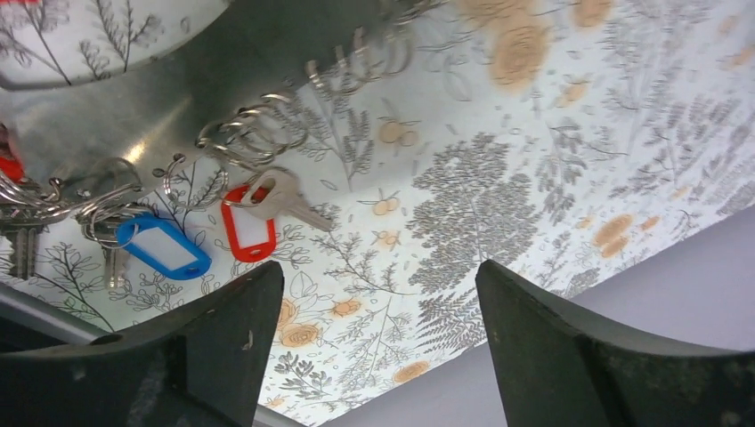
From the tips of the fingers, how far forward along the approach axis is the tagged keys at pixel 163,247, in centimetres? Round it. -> 2 centimetres
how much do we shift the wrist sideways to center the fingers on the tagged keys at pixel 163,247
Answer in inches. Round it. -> Left by 4 inches
